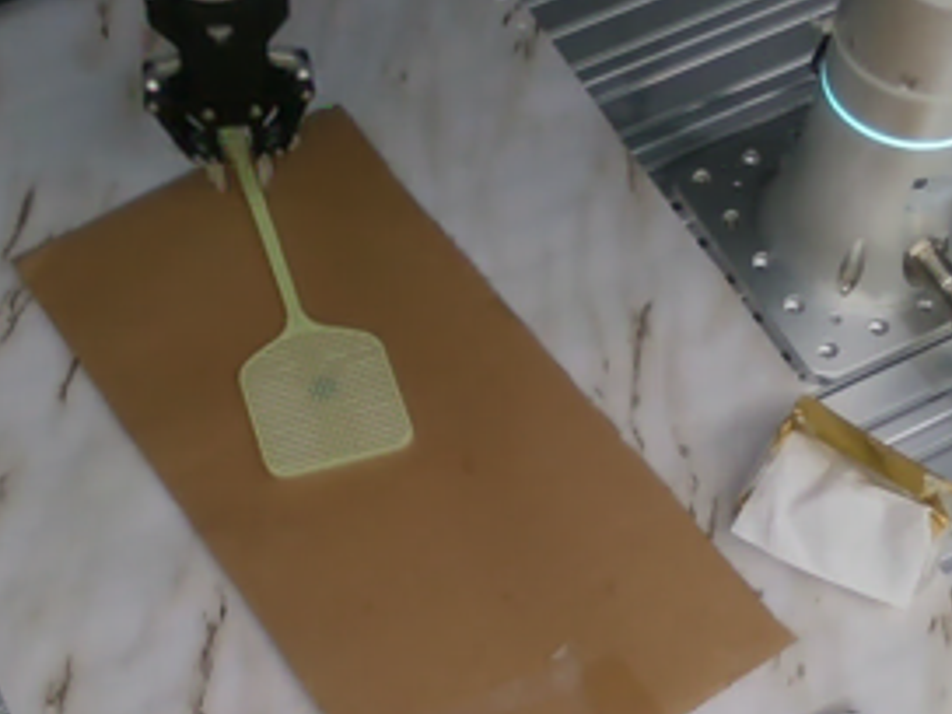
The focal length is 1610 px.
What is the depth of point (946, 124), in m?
1.071
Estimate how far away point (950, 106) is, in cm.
105.5
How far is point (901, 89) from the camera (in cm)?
104.6
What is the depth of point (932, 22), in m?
0.993
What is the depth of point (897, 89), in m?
1.047
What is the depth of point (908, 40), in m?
1.011
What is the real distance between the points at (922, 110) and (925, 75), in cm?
3.3
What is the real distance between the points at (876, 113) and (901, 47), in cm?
6.1
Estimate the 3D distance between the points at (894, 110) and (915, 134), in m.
0.027
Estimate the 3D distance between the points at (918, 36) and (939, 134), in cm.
9.1
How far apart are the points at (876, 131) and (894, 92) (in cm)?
3.9
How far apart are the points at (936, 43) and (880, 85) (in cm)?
5.4
